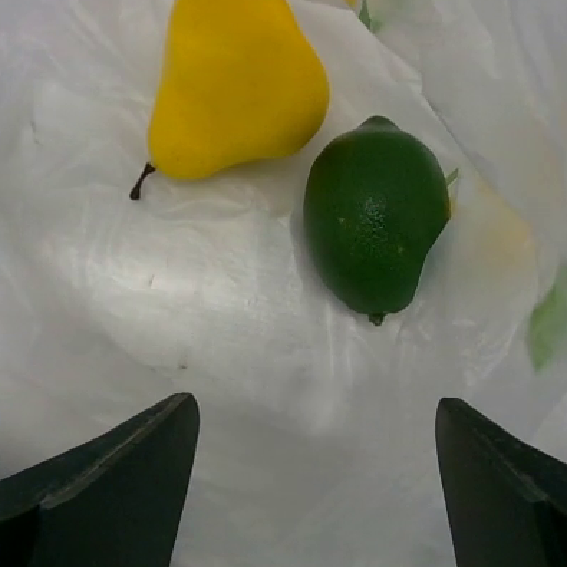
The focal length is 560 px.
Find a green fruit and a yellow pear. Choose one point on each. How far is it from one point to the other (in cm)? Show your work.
Green fruit: at (375, 218), depth ≈ 23.0 cm
Yellow pear: at (236, 83), depth ≈ 22.1 cm
Difference across the image ≈ 7.6 cm
Depth difference = 23.0 − 22.1 = 0.9 cm
Total distance = √(difference across the image² + depth difference²) = √(7.6² + 0.9²) = 7.7 cm
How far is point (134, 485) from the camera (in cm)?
10.5
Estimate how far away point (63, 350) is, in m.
0.264
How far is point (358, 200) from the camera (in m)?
0.229
